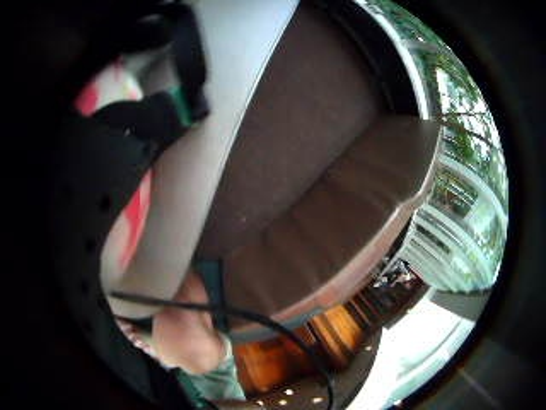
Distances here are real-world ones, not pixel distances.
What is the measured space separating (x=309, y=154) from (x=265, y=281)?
2.027 ft

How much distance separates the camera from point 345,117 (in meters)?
0.575

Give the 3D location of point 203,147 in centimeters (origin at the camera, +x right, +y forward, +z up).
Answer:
(-4.2, 6.5, 2.9)

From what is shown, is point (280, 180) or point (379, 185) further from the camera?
point (280, 180)

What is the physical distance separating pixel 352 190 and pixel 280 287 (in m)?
0.498

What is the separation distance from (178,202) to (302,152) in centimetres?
58.4

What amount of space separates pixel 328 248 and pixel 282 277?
8.68 inches

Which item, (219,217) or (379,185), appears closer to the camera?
(379,185)

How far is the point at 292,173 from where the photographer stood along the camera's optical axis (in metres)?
0.609

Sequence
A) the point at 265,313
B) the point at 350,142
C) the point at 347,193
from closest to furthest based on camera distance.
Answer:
the point at 265,313, the point at 347,193, the point at 350,142

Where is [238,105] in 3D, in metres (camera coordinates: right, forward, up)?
(-0.022, 0.062, 0.053)

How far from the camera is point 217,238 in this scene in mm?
612

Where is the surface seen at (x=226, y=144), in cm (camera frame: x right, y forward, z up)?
(-3.0, 6.8, 3.1)

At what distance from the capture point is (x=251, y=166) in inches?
21.00

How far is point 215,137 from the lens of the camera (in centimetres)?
6.5

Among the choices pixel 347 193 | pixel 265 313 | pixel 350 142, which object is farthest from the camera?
pixel 350 142

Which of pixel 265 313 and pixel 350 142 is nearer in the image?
pixel 265 313

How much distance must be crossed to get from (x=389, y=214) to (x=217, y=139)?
510 millimetres

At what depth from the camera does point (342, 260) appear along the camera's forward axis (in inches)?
15.06

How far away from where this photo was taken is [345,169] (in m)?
0.585

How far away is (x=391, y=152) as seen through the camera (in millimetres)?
437

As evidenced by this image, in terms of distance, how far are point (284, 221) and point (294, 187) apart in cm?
18.7

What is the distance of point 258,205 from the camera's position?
0.617 m
